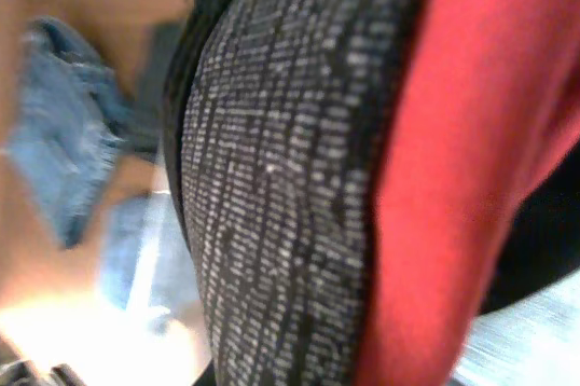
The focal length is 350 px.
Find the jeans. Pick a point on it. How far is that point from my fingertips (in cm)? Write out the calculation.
Where the fingertips would meet: pixel (268, 319), depth ≈ 9.5 cm
Jeans: pixel (65, 142), depth ≈ 53.4 cm
Ahead = object depth − fingertip depth = 53.4 − 9.5 = 43.9 cm
Right of the fingertips ≈ -31.4 cm
Down from the fingertips ≈ -10.8 cm
Total distance = √(ahead² + right² + down²) = √(43.9² + (-31.4)² + (-10.8)²) = 55.0 cm
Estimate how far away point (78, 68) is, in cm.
48.7
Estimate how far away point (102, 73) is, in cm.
50.0
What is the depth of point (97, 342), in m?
0.56
